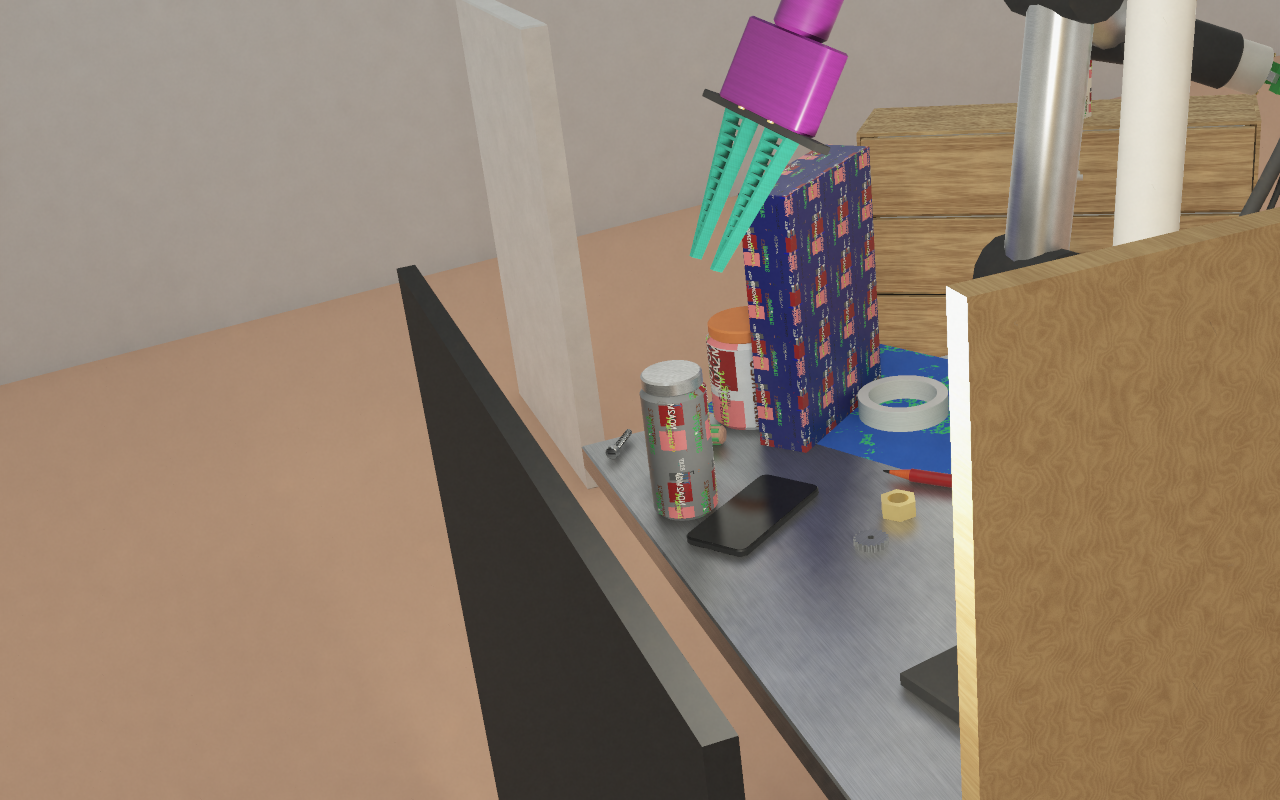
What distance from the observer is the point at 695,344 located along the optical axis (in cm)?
403.6

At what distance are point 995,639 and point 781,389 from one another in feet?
2.61

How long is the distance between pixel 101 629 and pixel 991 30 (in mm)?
4069

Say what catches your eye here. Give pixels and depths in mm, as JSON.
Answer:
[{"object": "box", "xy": [813, 296], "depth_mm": 1532}, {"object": "nut", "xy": [898, 505], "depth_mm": 1407}]

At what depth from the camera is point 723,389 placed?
1.63 meters

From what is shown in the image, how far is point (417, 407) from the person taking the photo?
3855 mm

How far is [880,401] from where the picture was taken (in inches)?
65.51

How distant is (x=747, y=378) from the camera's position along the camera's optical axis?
5.271 feet

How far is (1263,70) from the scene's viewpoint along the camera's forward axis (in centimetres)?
163.9

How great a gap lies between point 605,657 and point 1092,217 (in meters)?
2.02

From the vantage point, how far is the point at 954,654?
1.18m

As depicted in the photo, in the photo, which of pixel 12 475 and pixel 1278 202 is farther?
pixel 1278 202

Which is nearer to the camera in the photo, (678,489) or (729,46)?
(678,489)

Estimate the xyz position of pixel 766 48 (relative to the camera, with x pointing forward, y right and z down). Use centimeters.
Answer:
(101.7, 8.9, -24.6)

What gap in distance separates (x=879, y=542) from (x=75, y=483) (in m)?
2.83

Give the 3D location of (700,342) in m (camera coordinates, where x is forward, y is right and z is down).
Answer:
(4.046, 0.169, -0.160)

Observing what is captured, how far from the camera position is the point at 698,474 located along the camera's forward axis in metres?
1.44

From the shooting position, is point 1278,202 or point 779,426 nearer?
point 779,426
